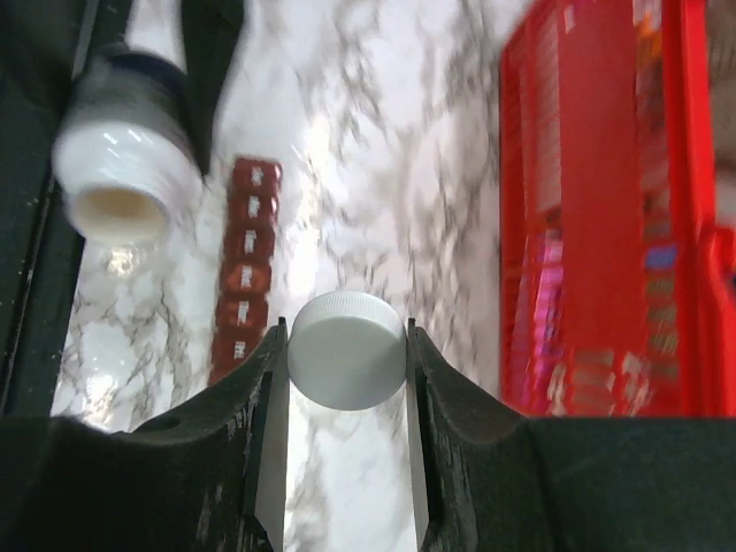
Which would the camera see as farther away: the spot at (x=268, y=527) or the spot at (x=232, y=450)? The spot at (x=268, y=527).
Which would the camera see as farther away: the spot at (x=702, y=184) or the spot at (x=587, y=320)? The spot at (x=587, y=320).
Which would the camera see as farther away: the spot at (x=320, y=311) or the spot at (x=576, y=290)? The spot at (x=576, y=290).
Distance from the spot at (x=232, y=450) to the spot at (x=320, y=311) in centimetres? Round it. 6 cm.
